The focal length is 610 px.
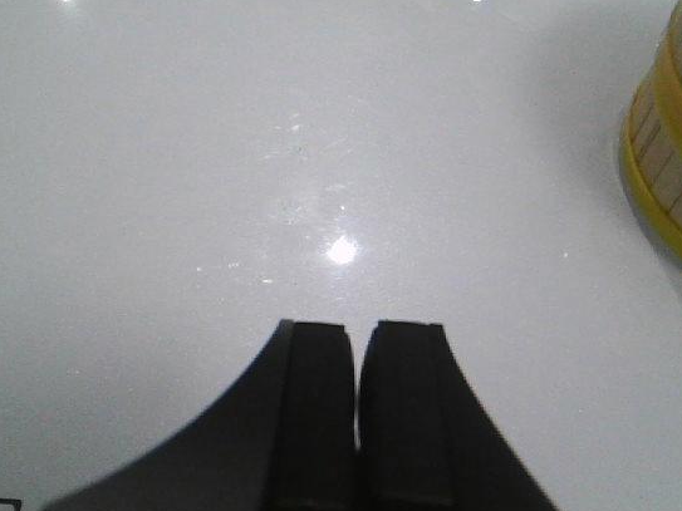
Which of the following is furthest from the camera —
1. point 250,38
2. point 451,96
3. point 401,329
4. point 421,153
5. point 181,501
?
point 250,38

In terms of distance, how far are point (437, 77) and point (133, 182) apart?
0.692 ft

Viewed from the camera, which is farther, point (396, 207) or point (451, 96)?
point (451, 96)

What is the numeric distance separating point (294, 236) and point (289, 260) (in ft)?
0.052

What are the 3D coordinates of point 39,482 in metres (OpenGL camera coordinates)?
(-0.135, -0.102, -0.288)

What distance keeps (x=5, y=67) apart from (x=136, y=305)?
0.221 meters

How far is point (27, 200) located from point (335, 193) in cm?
18.2

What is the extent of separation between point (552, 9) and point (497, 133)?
0.441ft

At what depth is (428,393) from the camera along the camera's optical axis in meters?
0.090

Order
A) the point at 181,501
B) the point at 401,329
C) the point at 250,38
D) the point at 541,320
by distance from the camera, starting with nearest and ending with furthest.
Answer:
the point at 181,501
the point at 401,329
the point at 541,320
the point at 250,38

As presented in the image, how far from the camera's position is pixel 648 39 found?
43.2cm

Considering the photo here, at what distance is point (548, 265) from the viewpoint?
13.39 inches

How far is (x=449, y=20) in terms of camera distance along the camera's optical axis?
1.466 feet

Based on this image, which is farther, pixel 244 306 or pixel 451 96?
pixel 451 96

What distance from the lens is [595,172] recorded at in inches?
14.65

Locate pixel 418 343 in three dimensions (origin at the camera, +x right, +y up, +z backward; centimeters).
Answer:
(1.3, -1.5, -10.3)

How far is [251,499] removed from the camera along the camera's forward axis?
0.067 metres

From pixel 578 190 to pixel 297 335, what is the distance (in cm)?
30.6

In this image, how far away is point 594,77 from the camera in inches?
16.30

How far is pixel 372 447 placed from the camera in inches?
3.15

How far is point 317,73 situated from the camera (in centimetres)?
42.0

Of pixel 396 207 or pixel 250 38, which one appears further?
pixel 250 38

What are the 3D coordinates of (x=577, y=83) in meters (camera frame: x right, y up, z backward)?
(0.160, 0.117, -0.412)
